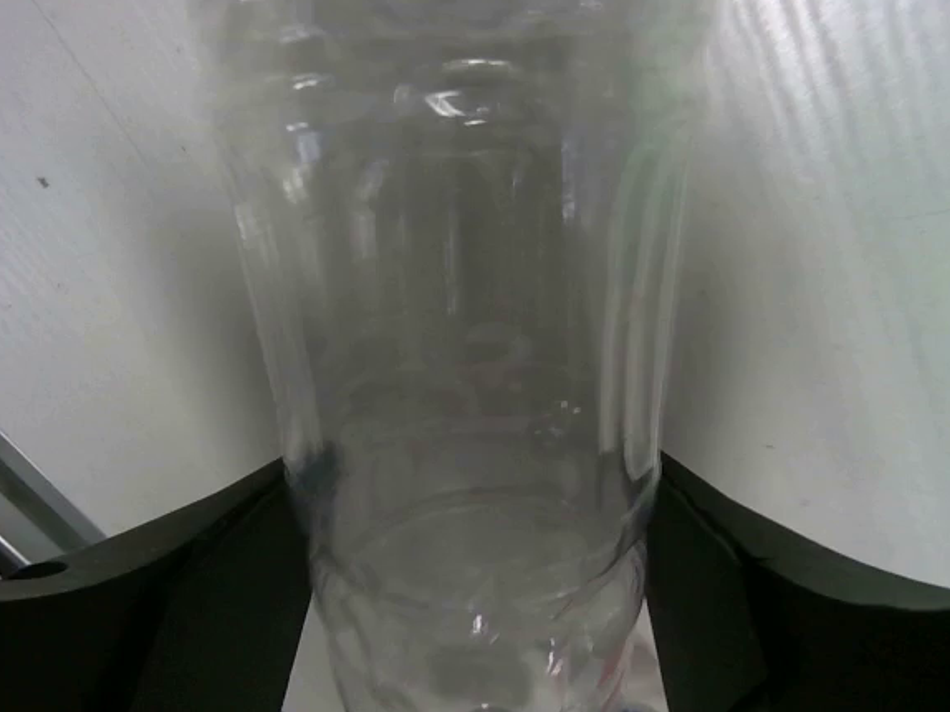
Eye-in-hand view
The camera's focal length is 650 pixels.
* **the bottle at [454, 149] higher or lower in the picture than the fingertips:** Higher.
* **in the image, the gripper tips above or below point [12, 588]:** Above.
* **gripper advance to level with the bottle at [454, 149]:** 2.5 cm.
